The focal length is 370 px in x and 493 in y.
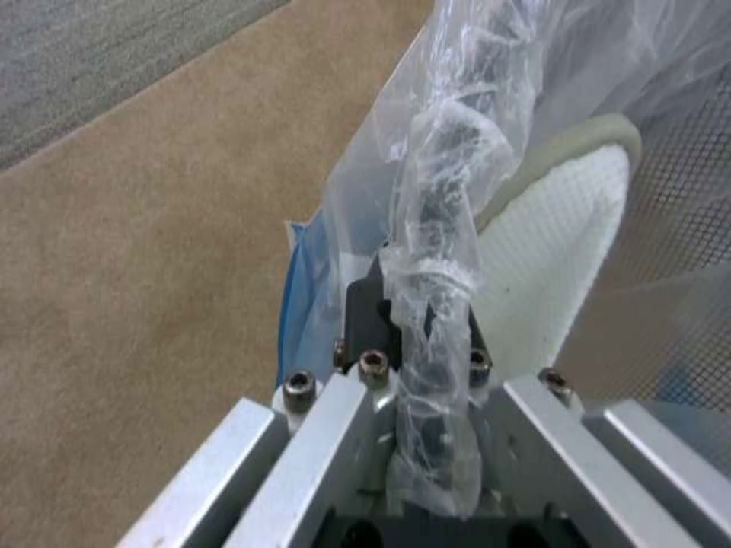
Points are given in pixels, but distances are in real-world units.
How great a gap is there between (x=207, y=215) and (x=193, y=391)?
0.634 ft

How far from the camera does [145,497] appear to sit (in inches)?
14.59

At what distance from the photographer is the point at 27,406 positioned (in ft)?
1.230

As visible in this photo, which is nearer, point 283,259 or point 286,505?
point 286,505

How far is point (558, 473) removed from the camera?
70 mm

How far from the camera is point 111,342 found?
16.57 inches

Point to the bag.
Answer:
(438, 252)

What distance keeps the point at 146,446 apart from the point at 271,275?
0.689 feet

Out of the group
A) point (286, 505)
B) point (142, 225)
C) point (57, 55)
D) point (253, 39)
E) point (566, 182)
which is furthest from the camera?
point (253, 39)

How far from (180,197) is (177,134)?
0.095 m

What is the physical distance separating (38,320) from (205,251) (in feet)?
0.614

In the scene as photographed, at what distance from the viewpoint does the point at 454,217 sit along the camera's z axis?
103mm

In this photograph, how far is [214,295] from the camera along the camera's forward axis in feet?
1.566

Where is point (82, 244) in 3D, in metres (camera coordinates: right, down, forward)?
(-0.355, -0.031, 0.457)

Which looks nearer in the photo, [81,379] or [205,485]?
[205,485]

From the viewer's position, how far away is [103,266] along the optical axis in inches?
17.84

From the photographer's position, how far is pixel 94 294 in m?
0.437

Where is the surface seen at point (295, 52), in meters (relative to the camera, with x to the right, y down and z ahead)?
(-0.137, -0.333, 0.724)
